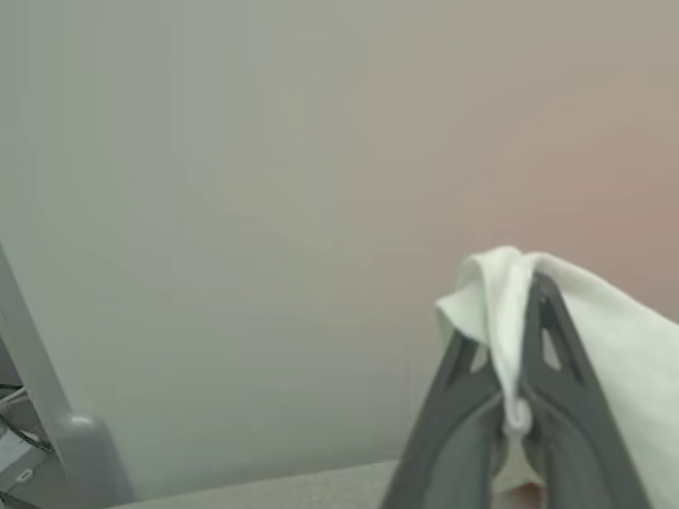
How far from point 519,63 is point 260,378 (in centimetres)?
35.4

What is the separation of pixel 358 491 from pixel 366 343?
0.225 meters

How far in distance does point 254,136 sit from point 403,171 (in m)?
0.111

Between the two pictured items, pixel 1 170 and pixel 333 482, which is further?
pixel 1 170

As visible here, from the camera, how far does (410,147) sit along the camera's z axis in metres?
0.462

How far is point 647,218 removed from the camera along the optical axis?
0.480m

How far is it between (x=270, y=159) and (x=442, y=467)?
420 mm

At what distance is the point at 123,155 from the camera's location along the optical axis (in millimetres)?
479

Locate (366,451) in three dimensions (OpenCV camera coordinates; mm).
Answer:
(28, 196, 612)

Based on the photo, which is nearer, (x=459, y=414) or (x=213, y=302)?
(x=459, y=414)

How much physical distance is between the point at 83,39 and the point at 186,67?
64 mm

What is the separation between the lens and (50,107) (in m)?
0.465

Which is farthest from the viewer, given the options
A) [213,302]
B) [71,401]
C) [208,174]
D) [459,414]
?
[71,401]

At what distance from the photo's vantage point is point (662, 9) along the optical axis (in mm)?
399

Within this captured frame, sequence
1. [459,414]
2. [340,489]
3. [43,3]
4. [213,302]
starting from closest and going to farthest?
[459,414]
[340,489]
[43,3]
[213,302]

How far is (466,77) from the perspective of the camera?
43.3 centimetres

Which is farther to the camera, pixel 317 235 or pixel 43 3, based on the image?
pixel 317 235

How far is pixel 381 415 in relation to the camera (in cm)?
59.1

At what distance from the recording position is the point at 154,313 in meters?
0.548

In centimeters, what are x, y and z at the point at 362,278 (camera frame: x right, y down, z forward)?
(2.1, 1.9, 51.9)

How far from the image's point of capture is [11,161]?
487 millimetres

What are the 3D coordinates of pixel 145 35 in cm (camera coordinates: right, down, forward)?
(-12.3, -14.5, 43.5)

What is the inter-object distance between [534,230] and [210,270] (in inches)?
10.53
